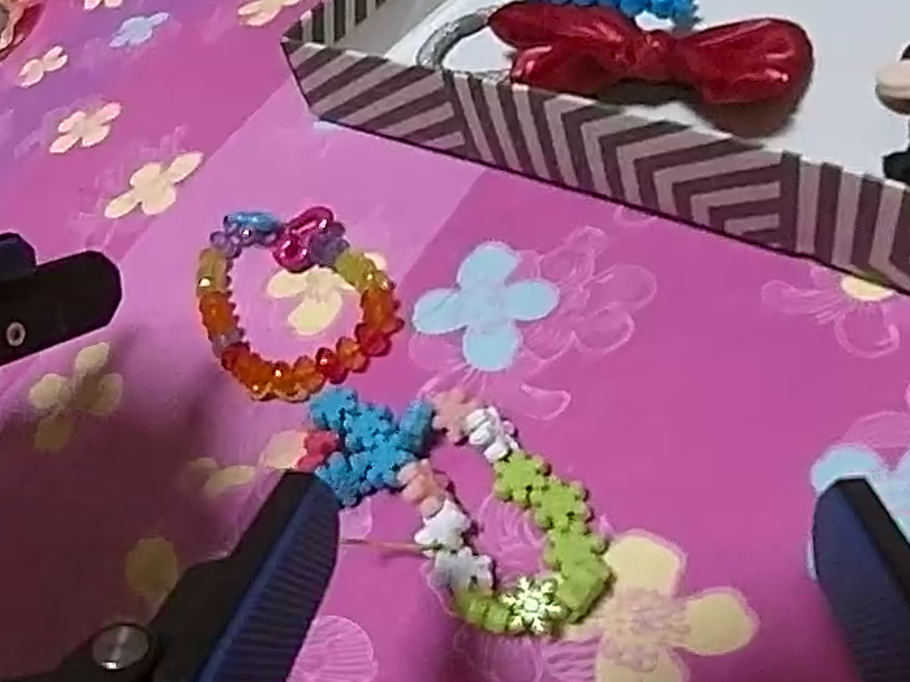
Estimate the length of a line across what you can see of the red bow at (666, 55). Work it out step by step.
True size: about 10.5 cm
Opposite edges: (503, 42), (811, 67)
Size in the image = sqrt((811 - 503)^2 + (67 - 42)^2) = 309 px
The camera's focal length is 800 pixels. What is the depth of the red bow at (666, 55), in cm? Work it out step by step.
Depth = focal length * true size / size in the image = 800 * 10.5 / 309 = 27.2 cm
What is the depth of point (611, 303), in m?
0.209
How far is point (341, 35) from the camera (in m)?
0.282
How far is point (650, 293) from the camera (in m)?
0.209
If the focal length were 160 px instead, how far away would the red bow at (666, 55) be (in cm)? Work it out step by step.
Depth = focal length * true size / size in the image = 160 * 10.5 / 309 = 5.4 cm
